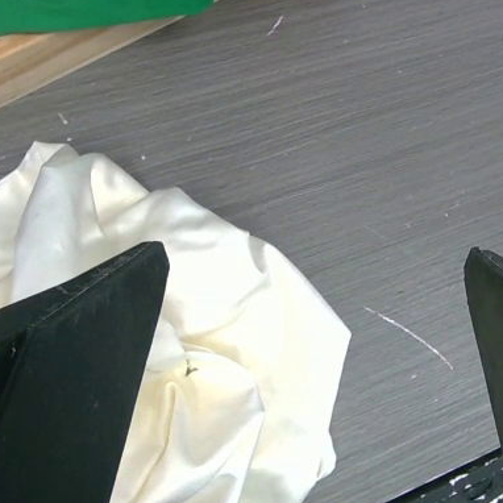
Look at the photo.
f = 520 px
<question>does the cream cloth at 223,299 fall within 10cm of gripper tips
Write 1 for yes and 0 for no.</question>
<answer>0</answer>
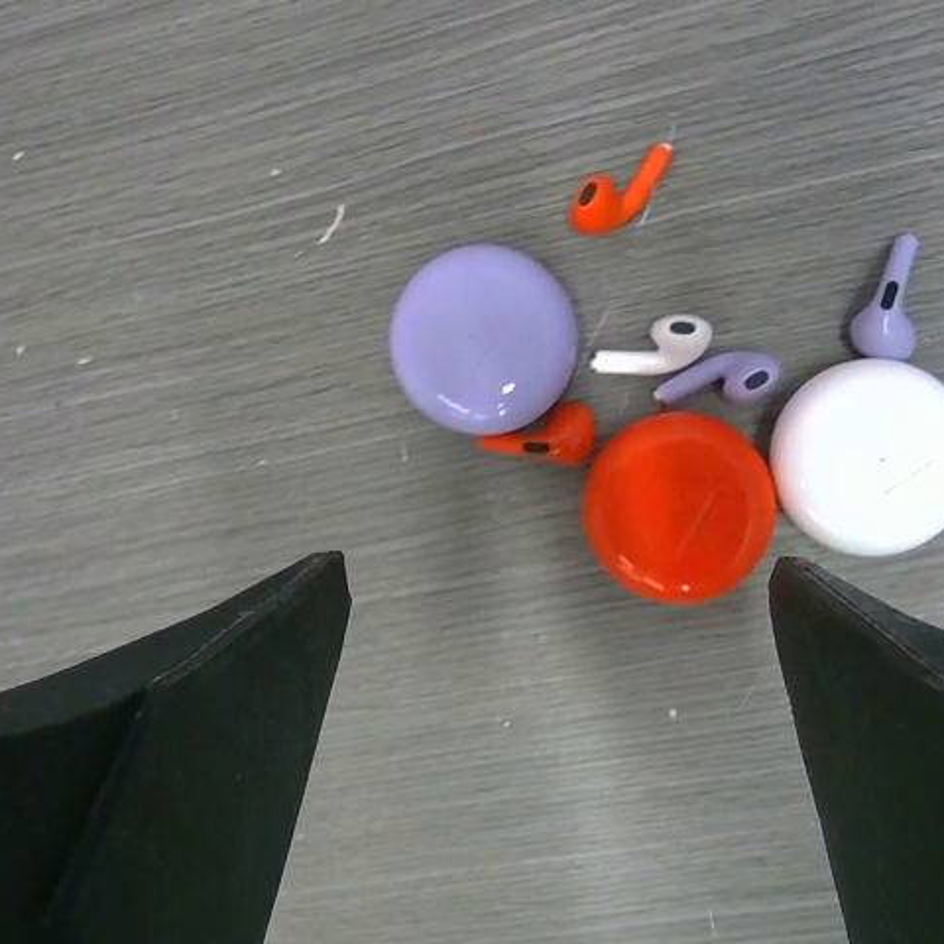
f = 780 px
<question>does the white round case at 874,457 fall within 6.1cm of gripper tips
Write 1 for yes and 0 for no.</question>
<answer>0</answer>
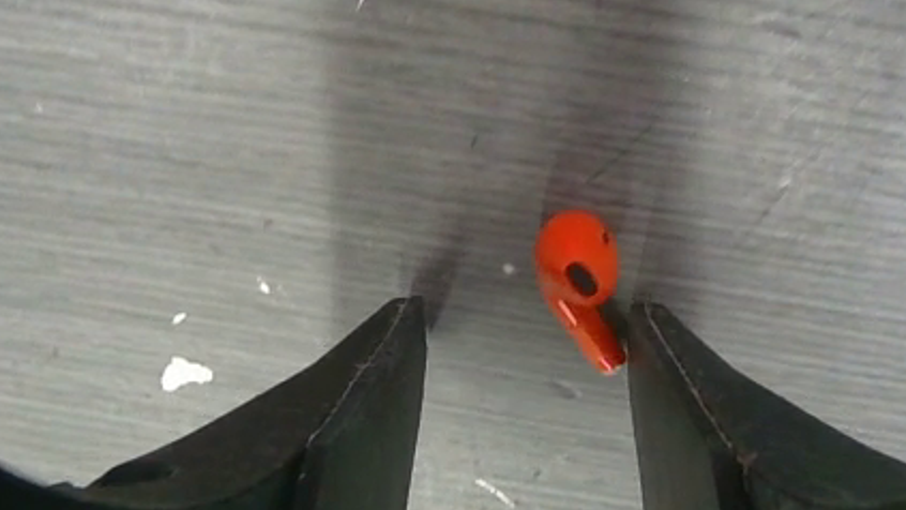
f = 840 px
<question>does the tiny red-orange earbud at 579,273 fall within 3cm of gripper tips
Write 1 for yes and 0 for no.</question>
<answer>1</answer>
